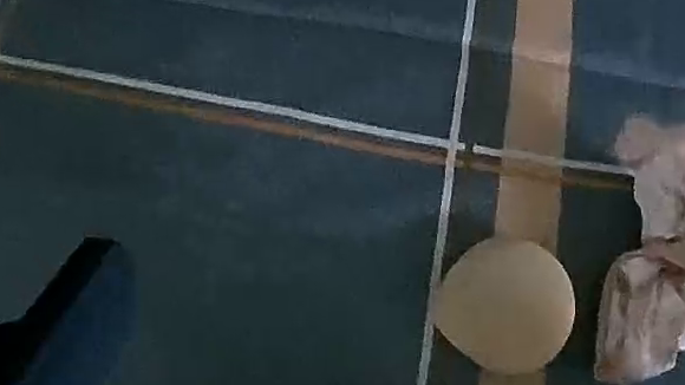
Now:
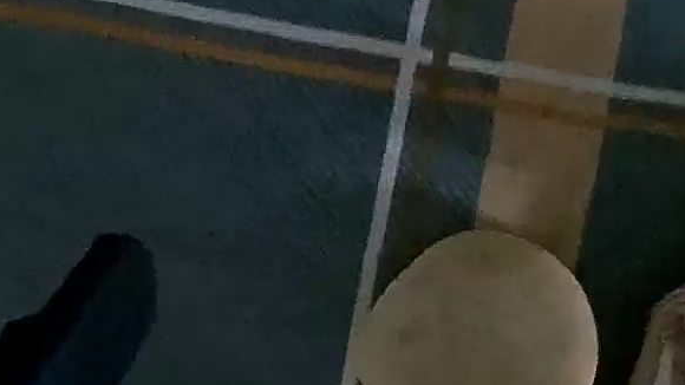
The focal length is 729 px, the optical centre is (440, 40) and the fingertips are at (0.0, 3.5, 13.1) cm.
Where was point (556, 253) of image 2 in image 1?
[544, 247]
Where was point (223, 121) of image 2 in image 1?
[349, 180]
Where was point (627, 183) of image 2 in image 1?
[578, 211]
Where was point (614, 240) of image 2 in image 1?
[575, 242]
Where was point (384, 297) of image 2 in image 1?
[447, 277]
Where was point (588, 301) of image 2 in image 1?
[565, 268]
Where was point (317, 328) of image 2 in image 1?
[408, 298]
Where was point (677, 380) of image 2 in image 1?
[623, 309]
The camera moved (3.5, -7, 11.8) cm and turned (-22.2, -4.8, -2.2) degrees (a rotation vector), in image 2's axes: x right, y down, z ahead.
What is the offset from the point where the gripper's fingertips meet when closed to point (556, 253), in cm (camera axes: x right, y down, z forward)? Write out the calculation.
In image 1: (544, 247)
Lens distortion: small
With the camera's turn undone = (544, 247) rotated by (22.2, 4.8, 2.2) degrees = (601, -35)
Parallax in y = -35 - 253 = -288 px
Pixels from centre = -35 - 40 = -75 px
Depth = (focal length × move down - pixels from centre × move ahead) / parallax = (729 × (-7) - (-75) × 11.8) / (-288) = (-5103 - (-885)) / (-288) = -4218 / (-288) = 14.6 cm
Right of the camera ≈ 2.4 cm
Down from the camera ≈ 4.5 cm
Offset = (right, down, depth) - fingertips = (2.4, 4.5, 14.6) - (0.0, 3.5, 13.1) = (2.4, 1.0, 1.5) cm
If I closed now, would that point be between the fingertips? maybe
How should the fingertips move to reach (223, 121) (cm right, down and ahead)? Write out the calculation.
In image 1: (349, 180)
Lens distortion: small
With the camera's turn undone = (349, 180) rotated by (22.2, 4.8, 2.2) degrees = (411, -109)
Parallax in y = -109 - 121 = -230 px
Pixels from centre = -109 - 40 = -149 px
Depth = (focal length × move down - pixels from centre × move ahead) / parallax = (729 × (-7) - (-149) × 11.8) / (-230) = (-5103 - (-1758.2)) / (-230) = -3344.8 / (-230) = 14.5 cm
Right of the camera ≈ -4.5 cm
Down from the camera ≈ 1.7 cm
Offset = (right, down, depth) - fingertips = (-4.5, 1.7, 14.5) - (0.0, 3.5, 13.1) = (-4.5, -1.8, 1.4) cm
If I closed now, would that point be between the fingertips? no
